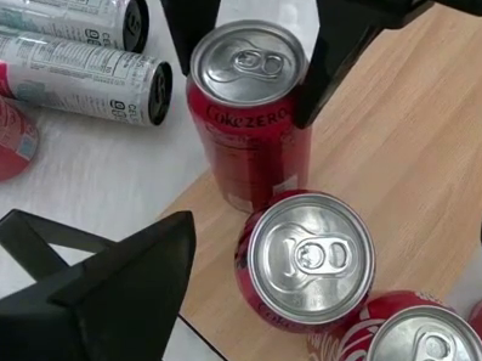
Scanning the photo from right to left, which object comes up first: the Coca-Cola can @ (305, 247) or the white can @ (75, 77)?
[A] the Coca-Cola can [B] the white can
A
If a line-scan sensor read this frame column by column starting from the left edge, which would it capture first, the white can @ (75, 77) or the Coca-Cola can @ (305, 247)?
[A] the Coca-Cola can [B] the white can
B
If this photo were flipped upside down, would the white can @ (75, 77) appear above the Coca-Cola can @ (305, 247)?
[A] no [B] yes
A
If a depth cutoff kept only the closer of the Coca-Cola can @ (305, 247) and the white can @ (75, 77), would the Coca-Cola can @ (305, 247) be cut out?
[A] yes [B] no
B
